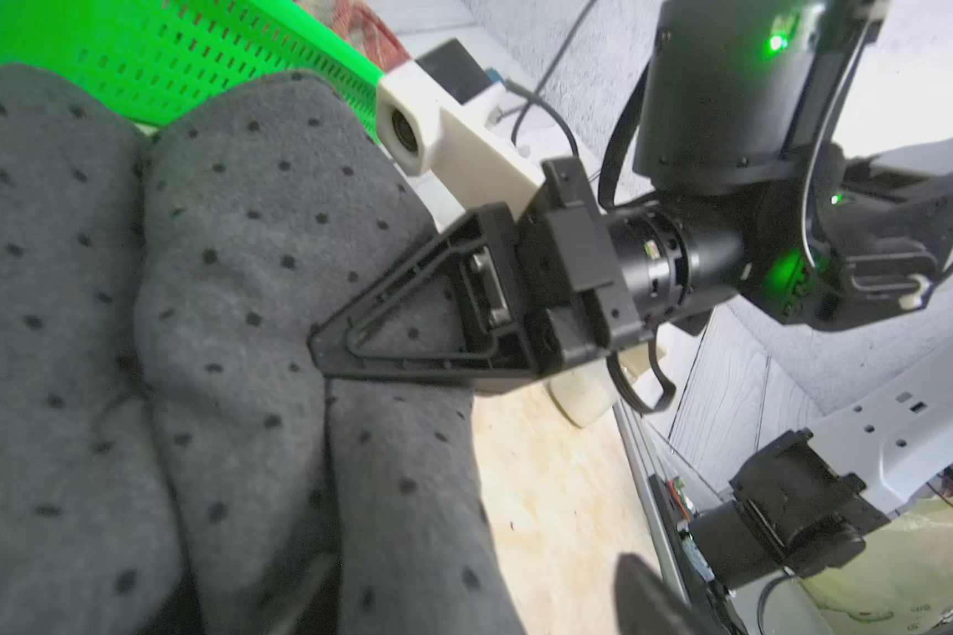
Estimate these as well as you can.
Determine the vertical component, in the gripper camera image, of the cloth near (x=180, y=502)'s offset from the gripper's pointing line. Answer in centimeters. Return JSON. Count up as positive. Answer: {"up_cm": 1.7}
Am I to the right of the cloth near (x=180, y=502), meaning I should slide left? Return JSON. Answer: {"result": true}
